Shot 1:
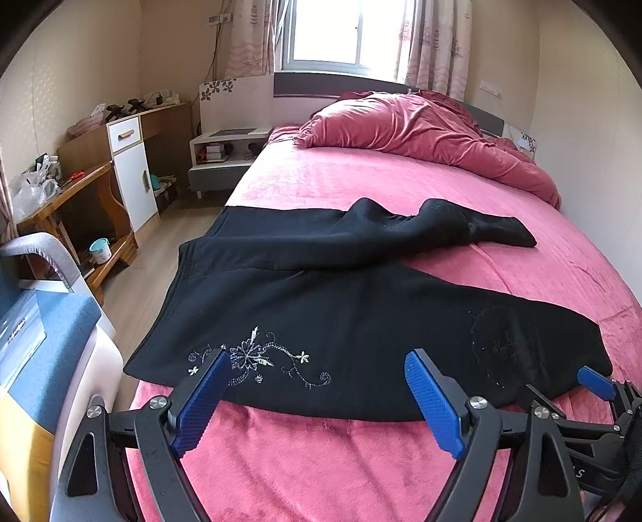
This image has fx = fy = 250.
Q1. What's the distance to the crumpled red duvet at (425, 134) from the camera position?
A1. Its depth is about 39.0 inches.

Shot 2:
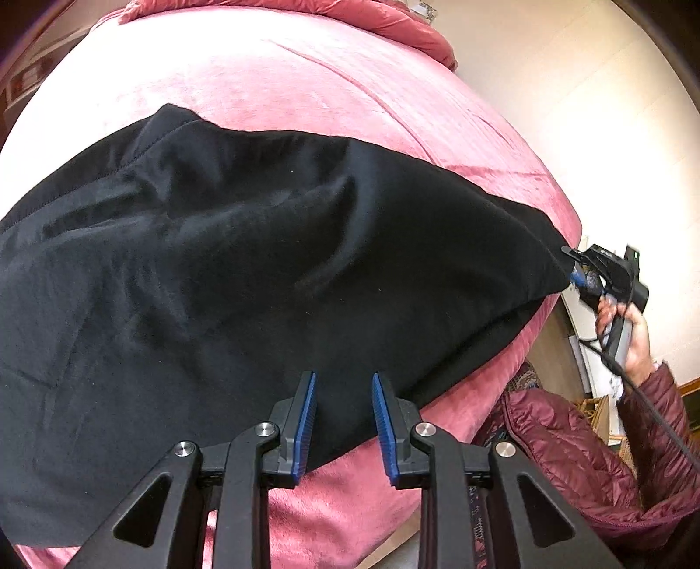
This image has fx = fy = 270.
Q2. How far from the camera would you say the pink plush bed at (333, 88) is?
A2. That's 10.9 inches.

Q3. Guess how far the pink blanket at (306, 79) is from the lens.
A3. 10.4 inches from the camera.

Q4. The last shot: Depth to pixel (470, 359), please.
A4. I'd estimate 7.6 inches.

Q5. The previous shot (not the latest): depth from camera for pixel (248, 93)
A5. Around 56.1 inches.

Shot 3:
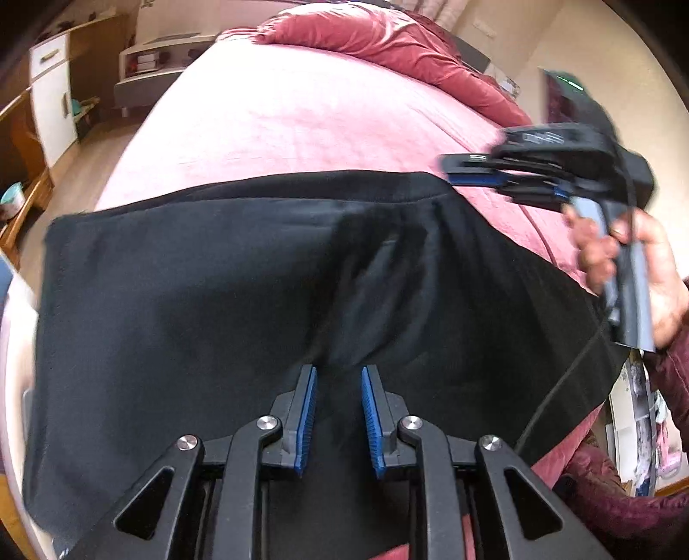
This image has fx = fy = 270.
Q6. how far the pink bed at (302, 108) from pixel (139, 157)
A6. approx 8.5 inches

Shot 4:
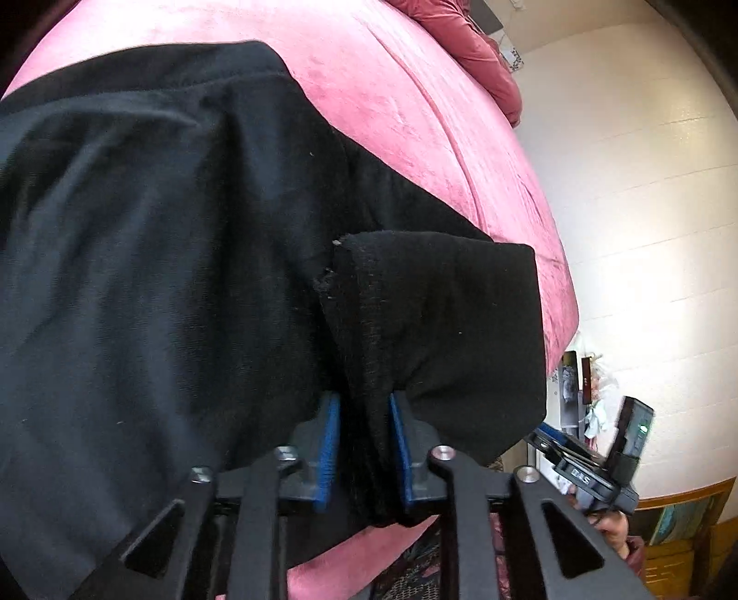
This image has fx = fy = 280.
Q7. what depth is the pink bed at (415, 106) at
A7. 10.3 inches, roughly.

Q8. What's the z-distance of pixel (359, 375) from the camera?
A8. Roughly 4.5 inches.

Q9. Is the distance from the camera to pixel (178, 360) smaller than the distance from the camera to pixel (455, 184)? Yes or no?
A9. yes

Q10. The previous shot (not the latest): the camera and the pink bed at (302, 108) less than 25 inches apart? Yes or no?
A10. yes

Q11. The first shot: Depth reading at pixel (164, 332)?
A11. I'd estimate 10.5 inches.

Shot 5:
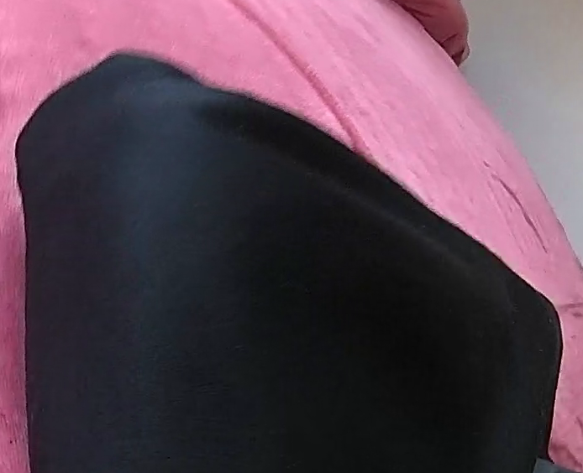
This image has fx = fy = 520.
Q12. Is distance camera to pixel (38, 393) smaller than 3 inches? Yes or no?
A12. no

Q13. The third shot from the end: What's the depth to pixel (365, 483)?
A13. 4.3 inches.

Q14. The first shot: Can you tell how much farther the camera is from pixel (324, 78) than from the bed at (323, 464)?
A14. by 47.8 inches

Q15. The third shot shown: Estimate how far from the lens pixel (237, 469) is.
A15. I'd estimate 2.2 inches.

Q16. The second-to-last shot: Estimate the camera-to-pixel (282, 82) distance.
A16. About 4.8 inches from the camera.

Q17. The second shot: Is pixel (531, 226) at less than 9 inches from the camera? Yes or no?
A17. no

